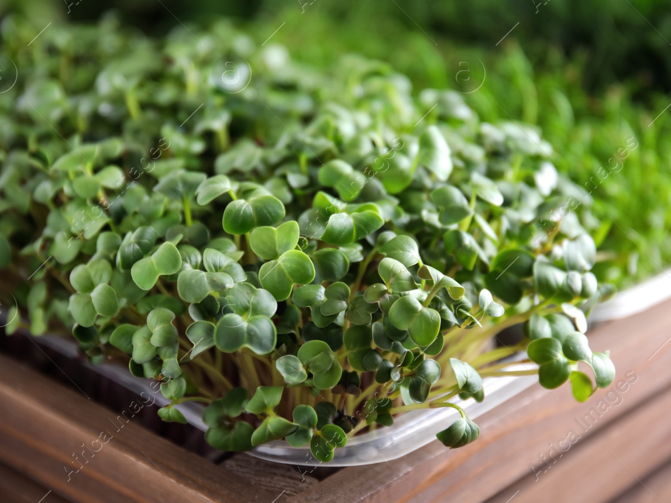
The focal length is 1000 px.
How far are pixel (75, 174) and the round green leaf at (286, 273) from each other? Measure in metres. Approximately 0.075 m.
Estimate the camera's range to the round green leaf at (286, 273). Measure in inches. That's 8.4 in.
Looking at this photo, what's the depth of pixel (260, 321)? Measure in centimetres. Pixel (260, 321) sits about 20.9 cm away.
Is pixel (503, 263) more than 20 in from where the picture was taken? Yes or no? No.
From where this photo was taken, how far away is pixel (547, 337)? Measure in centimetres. The depth is 22.8 cm.
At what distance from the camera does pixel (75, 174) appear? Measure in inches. 10.1 in from the camera.
